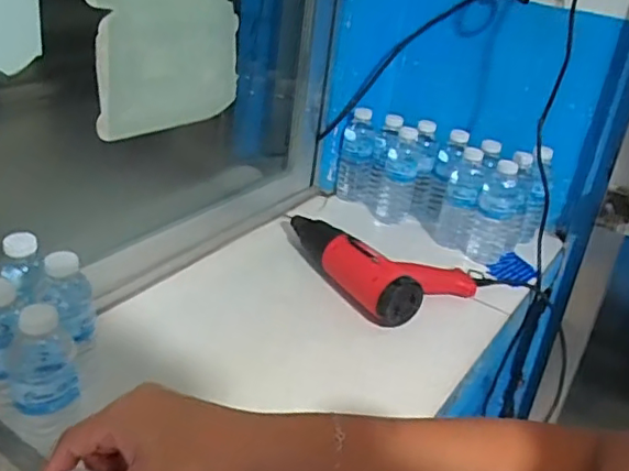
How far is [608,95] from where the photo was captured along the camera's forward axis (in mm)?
1028

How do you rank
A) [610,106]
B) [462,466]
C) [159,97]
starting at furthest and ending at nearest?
[610,106]
[159,97]
[462,466]

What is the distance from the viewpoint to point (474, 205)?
40.10 inches

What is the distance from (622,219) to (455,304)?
12.65 inches

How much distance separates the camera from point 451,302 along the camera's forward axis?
937mm

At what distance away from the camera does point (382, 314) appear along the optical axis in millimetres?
852

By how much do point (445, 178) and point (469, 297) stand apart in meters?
0.244

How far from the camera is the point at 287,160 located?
116.2cm

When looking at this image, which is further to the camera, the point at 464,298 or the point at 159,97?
the point at 464,298

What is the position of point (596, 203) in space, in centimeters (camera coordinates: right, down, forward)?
(49.9, -5.8, 111.5)

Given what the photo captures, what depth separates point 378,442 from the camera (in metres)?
0.380

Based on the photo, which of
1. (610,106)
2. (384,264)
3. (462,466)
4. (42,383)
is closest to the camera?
(462,466)

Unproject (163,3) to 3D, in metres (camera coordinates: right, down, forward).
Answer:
(-0.179, -0.273, 0.739)

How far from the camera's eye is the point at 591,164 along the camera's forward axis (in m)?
1.116

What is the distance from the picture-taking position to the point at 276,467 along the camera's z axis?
1.218 feet

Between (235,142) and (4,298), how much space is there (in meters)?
0.666

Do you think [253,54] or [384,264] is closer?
[384,264]

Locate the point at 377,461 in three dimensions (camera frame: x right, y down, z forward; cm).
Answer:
(3.7, 13.1, 37.4)

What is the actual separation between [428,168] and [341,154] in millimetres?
161

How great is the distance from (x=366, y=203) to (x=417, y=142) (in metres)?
0.147

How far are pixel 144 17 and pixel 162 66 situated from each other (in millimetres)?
66

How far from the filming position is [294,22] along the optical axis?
111.5 cm

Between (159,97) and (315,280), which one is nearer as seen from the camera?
(159,97)
